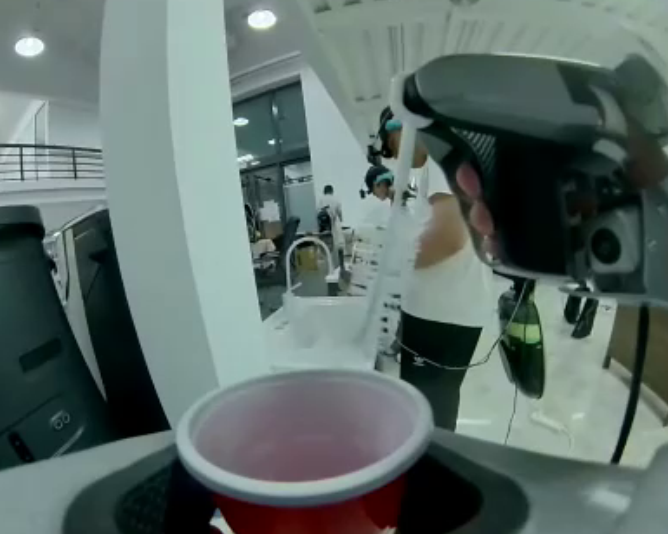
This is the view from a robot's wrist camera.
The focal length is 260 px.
Looking at this photo, is point (91, 129) or point (155, 252) farther from where the picture was taken?
Answer:
point (91, 129)
Looking at this photo, is point (283, 104) or point (302, 354) farther from where the picture was taken?
Answer:
point (283, 104)
Looking at this photo, is point (281, 123) or point (77, 234) farther from where the picture was taken?
Answer:
point (281, 123)
Let me check the distance from point (77, 234) to point (91, 129).
Answer:
549.4 centimetres
What's the distance to point (94, 420) from the camera position?
Answer:
43.8 centimetres
What's the straight distance from point (283, 104) over to point (302, 354)?
Answer:
546.6 centimetres
